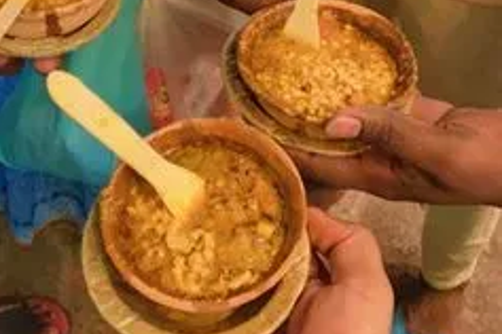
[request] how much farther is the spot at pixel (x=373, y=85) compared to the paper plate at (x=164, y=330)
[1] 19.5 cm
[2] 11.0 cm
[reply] 2
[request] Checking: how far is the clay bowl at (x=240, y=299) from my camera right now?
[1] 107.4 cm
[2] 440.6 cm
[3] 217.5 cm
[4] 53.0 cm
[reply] 4
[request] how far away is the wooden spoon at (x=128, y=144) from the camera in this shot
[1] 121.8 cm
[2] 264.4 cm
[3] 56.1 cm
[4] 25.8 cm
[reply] 3
